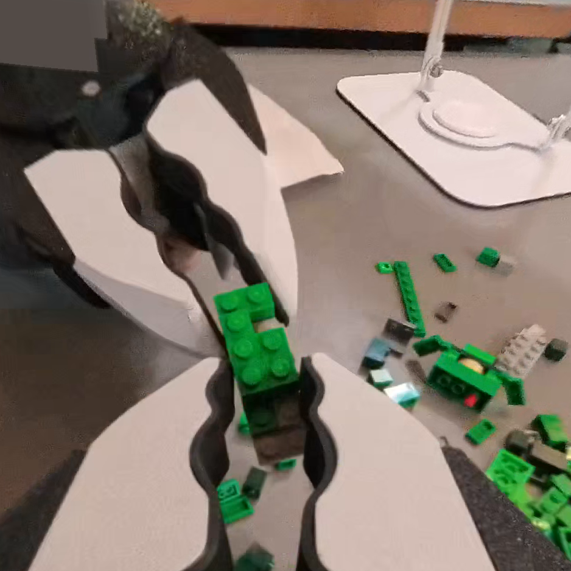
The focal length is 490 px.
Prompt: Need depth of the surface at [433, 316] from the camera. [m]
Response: 0.301

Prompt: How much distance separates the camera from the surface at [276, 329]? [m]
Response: 0.131

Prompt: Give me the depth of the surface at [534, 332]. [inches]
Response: 11.6

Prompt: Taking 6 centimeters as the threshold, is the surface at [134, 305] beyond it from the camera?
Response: Yes.

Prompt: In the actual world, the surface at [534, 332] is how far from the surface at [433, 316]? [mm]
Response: 58

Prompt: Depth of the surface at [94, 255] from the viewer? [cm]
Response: 15.1

